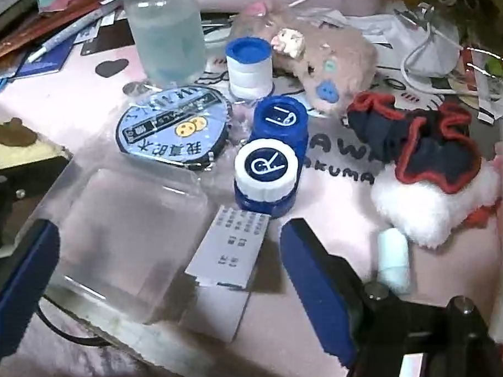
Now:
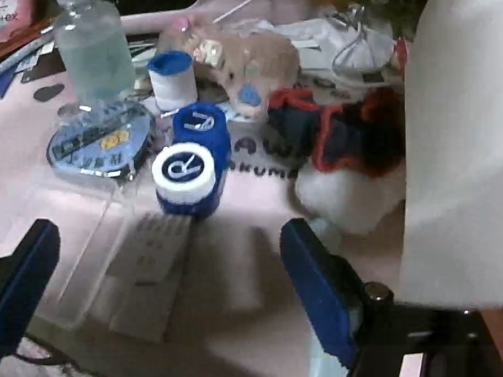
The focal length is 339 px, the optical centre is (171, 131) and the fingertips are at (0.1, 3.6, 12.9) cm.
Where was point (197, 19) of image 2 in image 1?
[275, 5]
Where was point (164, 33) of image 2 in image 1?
[240, 17]
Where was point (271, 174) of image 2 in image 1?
[345, 175]
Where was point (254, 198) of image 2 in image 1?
[328, 199]
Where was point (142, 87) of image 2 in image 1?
[213, 70]
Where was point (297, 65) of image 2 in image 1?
[375, 65]
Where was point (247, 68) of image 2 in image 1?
[326, 63]
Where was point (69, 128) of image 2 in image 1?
[140, 110]
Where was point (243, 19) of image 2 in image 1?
[315, 7]
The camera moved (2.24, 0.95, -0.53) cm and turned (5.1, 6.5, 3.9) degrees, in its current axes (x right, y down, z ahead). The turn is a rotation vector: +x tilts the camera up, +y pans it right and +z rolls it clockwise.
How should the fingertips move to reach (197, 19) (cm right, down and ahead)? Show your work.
Match in image 1: (275, 5)
Lens distortion: too large to triangulate
Depth ~ 23.7 cm
Right of the camera ~ 1.9 cm
Down from the camera ~ -8.2 cm
Offset = (right, down, depth) - fingertips = (1.9, -8.2, 23.7) - (0.1, 3.6, 12.9) = (1.8, -11.8, 10.8) cm
Between the fingers? no
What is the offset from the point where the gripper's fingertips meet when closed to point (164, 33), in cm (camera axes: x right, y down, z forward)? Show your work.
Match in image 1: (240, 17)
Lens distortion: too large to triangulate
Depth ~ 24.1 cm
Right of the camera ~ -0.5 cm
Down from the camera ~ -7.2 cm
Offset = (right, down, depth) - fingertips = (-0.5, -7.2, 24.1) - (0.1, 3.6, 12.9) = (-0.6, -10.8, 11.2) cm
Between the fingers? no
